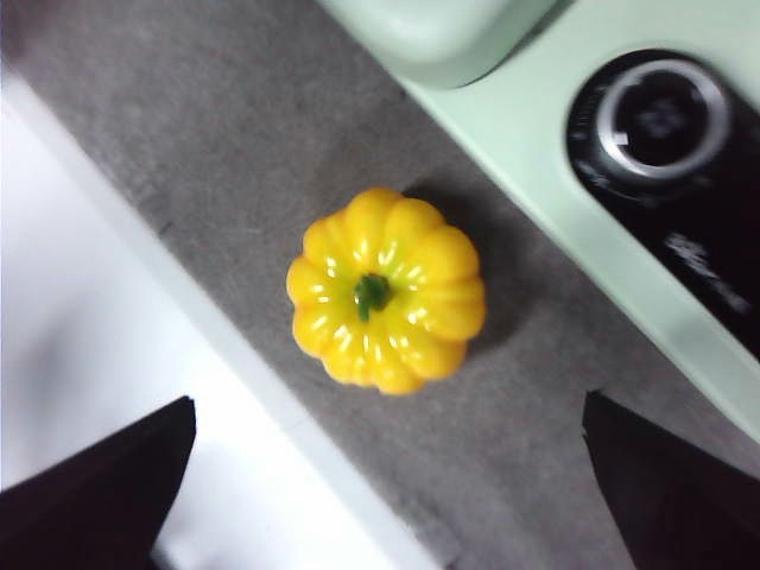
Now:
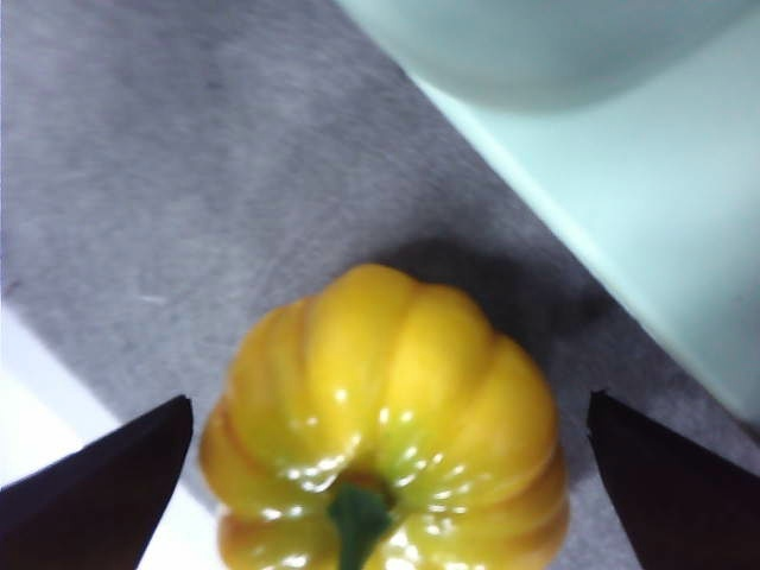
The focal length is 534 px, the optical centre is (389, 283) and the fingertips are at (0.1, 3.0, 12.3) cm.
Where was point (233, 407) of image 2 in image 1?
[307, 253]
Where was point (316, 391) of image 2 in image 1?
[349, 239]
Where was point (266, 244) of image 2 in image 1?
[323, 193]
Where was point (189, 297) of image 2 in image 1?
[275, 228]
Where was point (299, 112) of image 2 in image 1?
[346, 118]
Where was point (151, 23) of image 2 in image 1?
[267, 72]
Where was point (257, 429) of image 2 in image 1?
[319, 258]
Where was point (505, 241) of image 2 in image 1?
[460, 187]
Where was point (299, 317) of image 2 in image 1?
[341, 211]
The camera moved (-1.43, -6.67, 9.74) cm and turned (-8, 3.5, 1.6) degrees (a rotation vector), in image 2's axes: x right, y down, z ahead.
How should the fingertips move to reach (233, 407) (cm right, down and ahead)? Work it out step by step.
In image 1: (307, 253)
Lens distortion: small
With the camera's turn undone = (307, 253) rotated by (8, -3.5, -1.6) degrees = (270, 179)
Parallax in y = 179 - 407 = -228 px
Pixels from centre = 179 - 283 = -104 px
Depth = (focal length × move down - pixels from centre × move ahead) / parallax = (534 × (-6.67) - (-104) × 9.74) / (-228) = (-3561.78 - (-1012.96)) / (-228) = -2548.82 / (-228) = 11.2 cm
Right of the camera = (x - centre x) × depth / focal length = (233 - 389) × 11.2 / 534 = -3.3 cm
Down from the camera = (y - centre y) × depth / focal length = (407 - 283) × 11.2 / 534 = 2.6 cm
From the fingertips = (right, down, depth) - fingertips = (-3.3, 2.6, 11.2) - (0.1, 3.0, 12.3) = (-3.4, -0.4, -1.1) cm
Would closing now pinch that exact spot? maybe
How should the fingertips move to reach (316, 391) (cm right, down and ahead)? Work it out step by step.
In image 1: (349, 239)
Lens distortion: small
With the camera's turn undone = (349, 239) rotated by (8, -3.5, -1.6) degrees = (312, 164)
Parallax in y = 164 - 391 = -227 px
Pixels from centre = 164 - 283 = -119 px
Depth = (focal length × move down - pixels from centre × move ahead) / parallax = (534 × (-6.67) - (-119) × 9.74) / (-227) = (-3561.78 - (-1159.06)) / (-227) = -2402.72 / (-227) = 10.6 cm
Right of the camera = (x - centre x) × depth / focal length = (316 - 389) × 10.6 / 534 = -1.4 cm
Down from the camera = (y - centre y) × depth / focal length = (391 - 283) × 10.6 / 534 = 2.1 cm
From the fingertips = (right, down, depth) - fingertips = (-1.4, 2.1, 10.6) - (0.1, 3.0, 12.3) = (-1.5, -0.9, -1.7) cm
Would closing now pinch that exact spot? maybe
